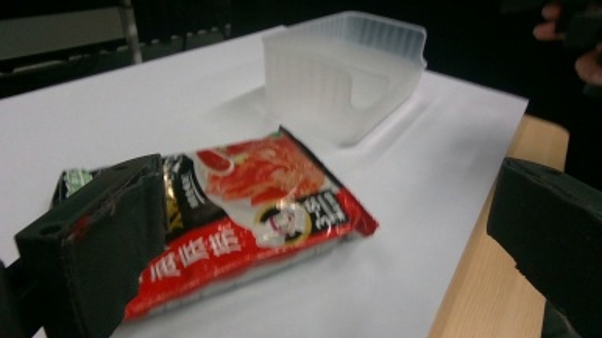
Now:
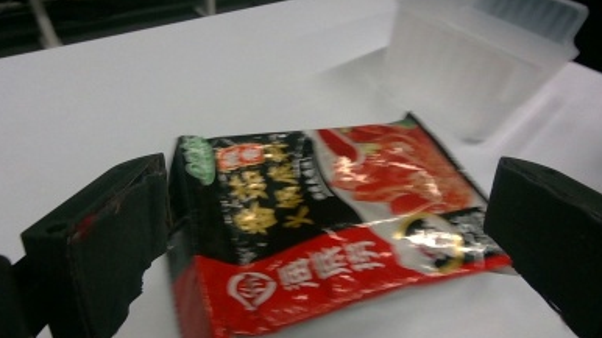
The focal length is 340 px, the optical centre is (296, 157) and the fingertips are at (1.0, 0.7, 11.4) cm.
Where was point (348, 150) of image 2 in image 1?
[221, 162]
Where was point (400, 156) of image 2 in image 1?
[265, 160]
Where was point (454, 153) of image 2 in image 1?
[317, 152]
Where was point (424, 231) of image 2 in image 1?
[279, 214]
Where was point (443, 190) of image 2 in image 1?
[299, 180]
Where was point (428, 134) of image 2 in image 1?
[296, 141]
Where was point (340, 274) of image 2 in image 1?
[201, 261]
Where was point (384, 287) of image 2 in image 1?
[239, 264]
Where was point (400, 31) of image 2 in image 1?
[269, 63]
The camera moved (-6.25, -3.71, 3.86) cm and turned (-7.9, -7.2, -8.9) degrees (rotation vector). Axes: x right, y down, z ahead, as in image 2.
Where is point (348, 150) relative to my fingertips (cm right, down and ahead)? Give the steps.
Same point in image 1: (221, 162)
Lens distortion: small
Corrected for the turn = (221, 162) rotated by (7.9, 7.2, 8.9) degrees = (268, 107)
Disparity in x = 268 - 348 = -80 px
Pixels from centre = 268 - 296 = -28 px
Depth = (focal length · move right - pixels from centre · move ahead) / disparity = (340 · (-6.25) - (-28) · 3.86) / (-80) = (-2125 - (-108.08)) / (-80) = -2016.92 / (-80) = 25.2 cm
Right of the camera = (x - centre x) · depth / focal length = (348 - 296) · 25.2 / 340 = 3.9 cm
Down from the camera = (y - centre y) · depth / focal length = (150 - 157) · 25.2 / 340 = -0.5 cm
Offset = (right, down, depth) - fingertips = (3.9, -0.5, 25.2) - (1.0, 0.7, 11.4) = (2.9, -1.2, 13.8) cm
Between the fingers? no
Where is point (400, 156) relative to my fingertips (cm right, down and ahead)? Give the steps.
Same point in image 1: (265, 160)
Lens distortion: small
Corrected for the turn = (265, 160) rotated by (7.9, 7.2, 8.9) degrees = (311, 112)
Disparity in x = 311 - 400 = -89 px
Pixels from centre = 311 - 296 = 15 px
Depth = (focal length · move right - pixels from centre · move ahead) / disparity = (340 · (-6.25) - 15 · 3.86) / (-89) = (-2125 - 57.9) / (-89) = -2182.9 / (-89) = 24.5 cm
Right of the camera = (x - centre x) · depth / focal length = (400 - 296) · 24.5 / 340 = 7.5 cm
Down from the camera = (y - centre y) · depth / focal length = (156 - 157) · 24.5 / 340 = -0.1 cm
Offset = (right, down, depth) - fingertips = (7.5, -0.1, 24.5) - (1.0, 0.7, 11.4) = (6.5, -0.8, 13.1) cm
Between the fingers? no
